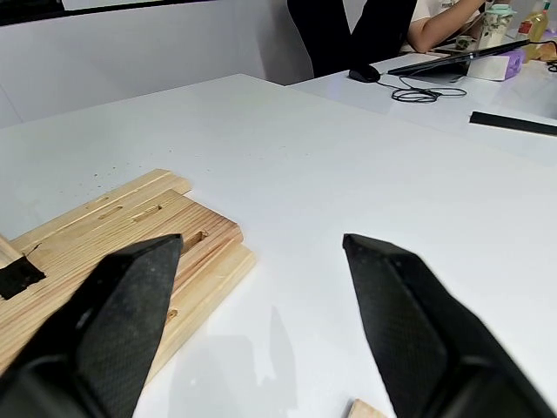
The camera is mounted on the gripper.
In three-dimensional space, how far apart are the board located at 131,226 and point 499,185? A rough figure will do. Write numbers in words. forty-seven centimetres
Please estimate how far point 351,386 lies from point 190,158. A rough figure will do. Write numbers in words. forty-one centimetres
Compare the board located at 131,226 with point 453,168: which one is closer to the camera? the board located at 131,226
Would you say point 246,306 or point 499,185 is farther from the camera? point 499,185
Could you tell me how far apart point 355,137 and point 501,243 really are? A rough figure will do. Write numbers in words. twenty-nine centimetres
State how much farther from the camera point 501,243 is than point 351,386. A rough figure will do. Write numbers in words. nine centimetres
